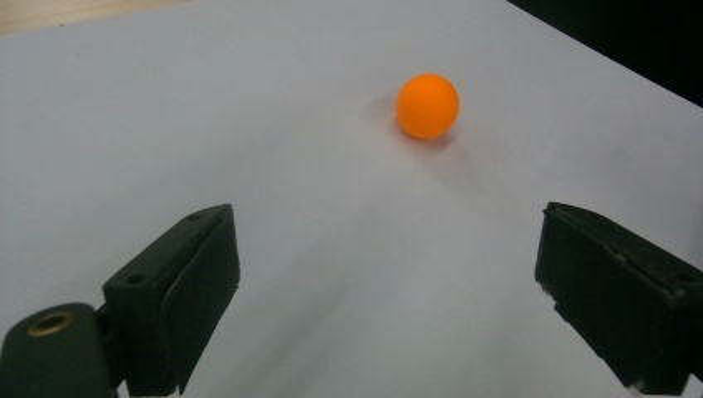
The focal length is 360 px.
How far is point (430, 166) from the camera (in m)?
0.23
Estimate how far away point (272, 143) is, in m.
0.21
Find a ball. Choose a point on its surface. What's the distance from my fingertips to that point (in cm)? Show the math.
Where the fingertips would meet: at (382, 223), depth ≈ 11.4 cm
Ball: at (426, 105), depth ≈ 21.3 cm
Forward = object depth − fingertip depth = 21.3 − 11.4 = 9.9 cm
Right of the fingertips ≈ 3.5 cm
Down from the fingertips ≈ -6.3 cm
Straight-line distance = √(forward² + right² + down²) = √(9.9² + 3.5² + (-6.3)²) = 12.2 cm
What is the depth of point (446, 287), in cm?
17.8
